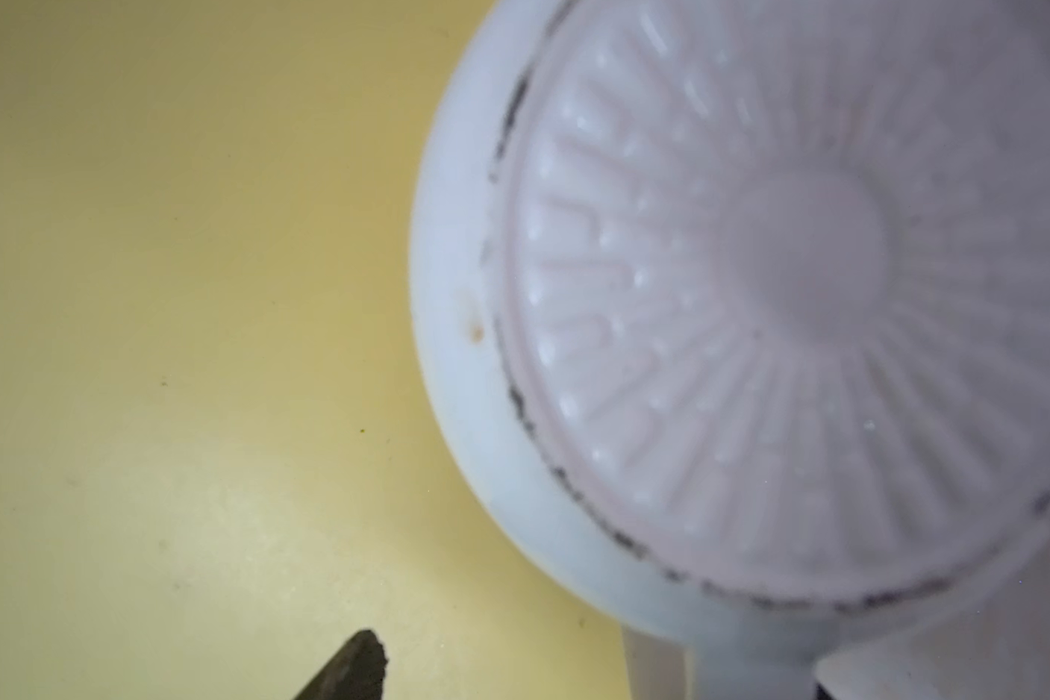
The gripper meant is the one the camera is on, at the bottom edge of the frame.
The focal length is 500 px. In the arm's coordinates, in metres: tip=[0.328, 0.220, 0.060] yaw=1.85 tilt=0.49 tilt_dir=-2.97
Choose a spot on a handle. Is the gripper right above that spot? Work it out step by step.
Handle: at (723, 692)
Going straight down, the gripper lands at: (541, 564)
Offset right in the image ≈ 0.019 m
Offset up in the image ≈ 0.014 m (measured parallel to the ground, though from here the point appears below the landing spot)
Image right, in the arm's axes = (cos(yaw), sin(yaw)) = (cos(1.85), sin(1.85)) = (-0.276, 0.961)
Image up, in the arm's axes = (-sin(yaw), cos(yaw)) = (-0.961, -0.276)
Move = offset right × image right + offset up × image up = 0.019 × (-0.276, 0.961) + 0.014 × (-0.961, -0.276) = (-0.019, 0.014) m
Goal = tip + move = (0.328, 0.220) + (-0.019, 0.014) = (0.309, 0.234) m
Distance to move = √((-0.019)² + 0.014²) = 0.024 m
Lined up (within 0.02 m)? 0.024 ≥ 0.02, so no
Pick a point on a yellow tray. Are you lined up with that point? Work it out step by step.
Yellow tray: at (161, 487)
Going straight down, the gripper lands at: (541, 564)
Offset right in the image ≈ -0.101 m
Offset up in the image ≈ 0.022 m
Image right, in the arm's axes = (cos(yaw), sin(yaw)) = (cos(1.85), sin(1.85)) = (-0.276, 0.961)
Image up, in the arm's axes = (-sin(yaw), cos(yaw)) = (-0.961, -0.276)
Move = offset right × image right + offset up × image up = -0.101 × (-0.276, 0.961) + 0.022 × (-0.961, -0.276) = (0.007, -0.103) m
Goal = tip + move = (0.328, 0.220) + (0.007, -0.103) = (0.335, 0.117) m
Distance to move = √(0.007² + (-0.103)²) = 0.103 m
Lined up (within 0.02 m)? 0.103 ≥ 0.02, so no
